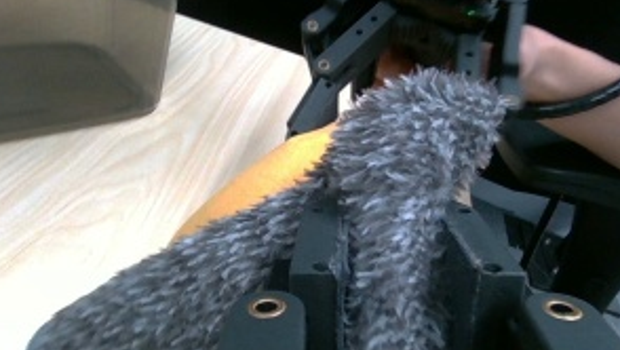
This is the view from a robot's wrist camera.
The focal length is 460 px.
<question>Which object lies further away from the lens, the point at (89, 148) or the grey furry cloth seen at (405, 226)?</question>
<answer>The point at (89, 148).</answer>
<question>I need the depth offset of the point at (192, 83) relative to the point at (458, 93), please. [inches]</question>
<answer>11.1 inches, approximately.</answer>
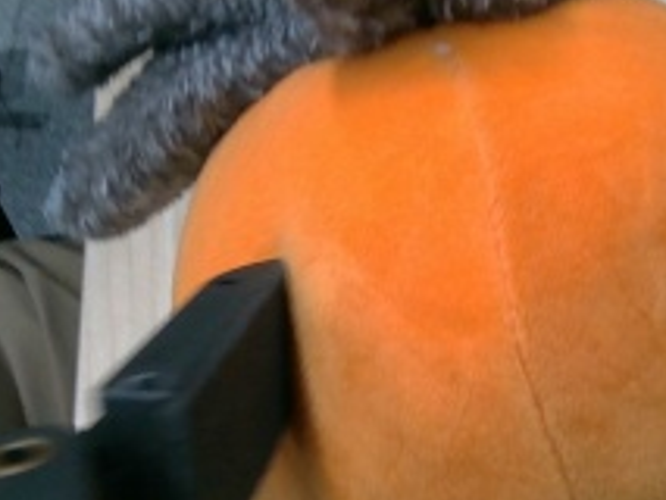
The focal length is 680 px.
<question>Which object lies further away from the lens, the point at (642, 435) or the point at (354, 67)?</question>
<answer>The point at (354, 67).</answer>
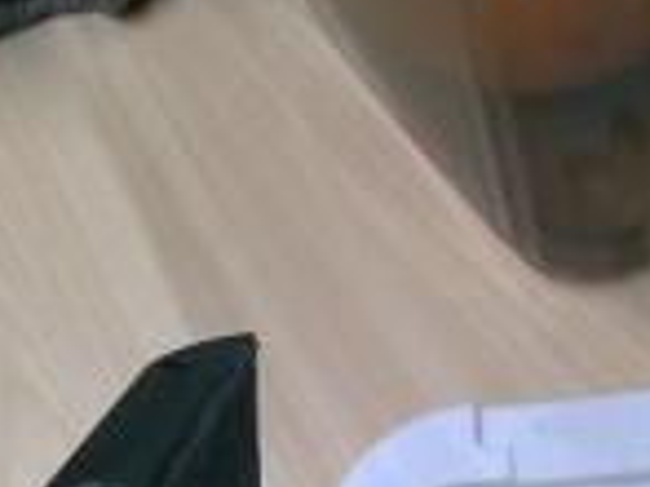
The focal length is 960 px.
<question>Which object lies further away from the lens, the point at (19, 99) or the point at (311, 347)?</question>
<answer>The point at (19, 99).</answer>
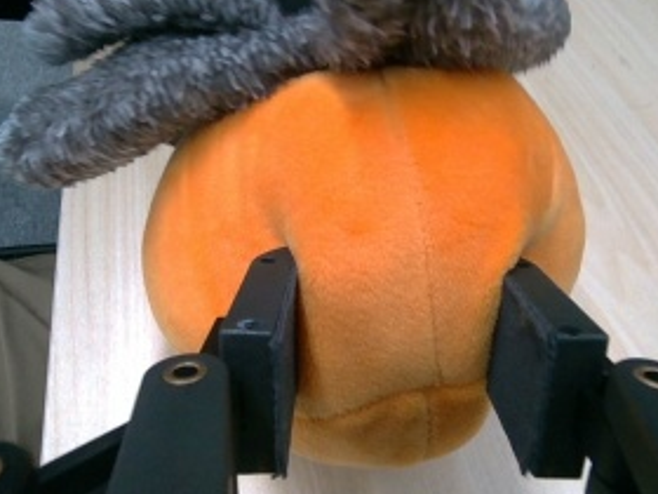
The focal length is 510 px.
<question>Which object lies further away from the lens, the grey fabric seen at (252, 24) or the point at (560, 311)?</question>
<answer>The grey fabric seen at (252, 24).</answer>
